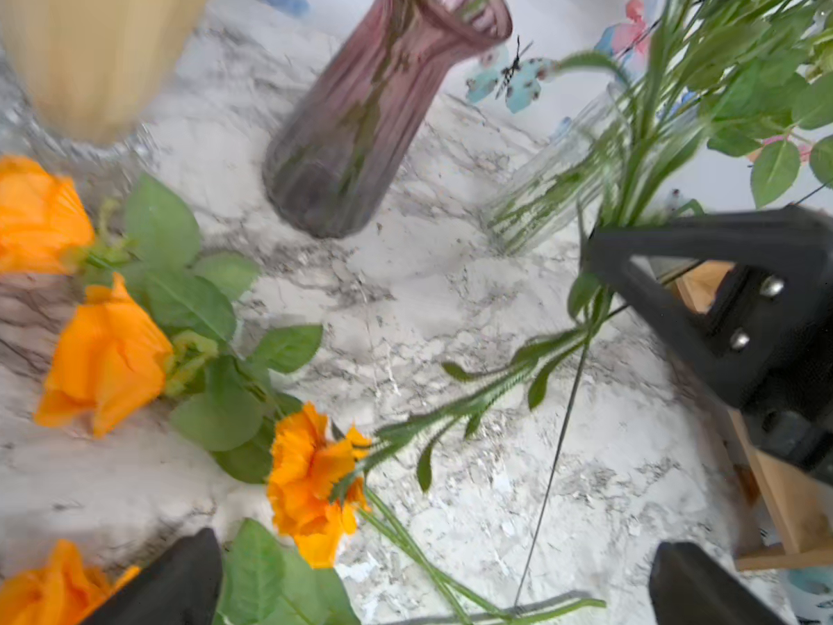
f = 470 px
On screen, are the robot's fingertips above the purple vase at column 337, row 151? Nope.
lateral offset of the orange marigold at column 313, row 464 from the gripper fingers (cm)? 5.3 centimetres to the left, approximately.
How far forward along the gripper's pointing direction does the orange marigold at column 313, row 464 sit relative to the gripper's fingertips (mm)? Something like 90 millimetres.
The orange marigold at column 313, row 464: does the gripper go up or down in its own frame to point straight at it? The gripper should go down.
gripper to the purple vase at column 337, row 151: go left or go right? Looks like left.
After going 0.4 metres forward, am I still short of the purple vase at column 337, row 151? nope
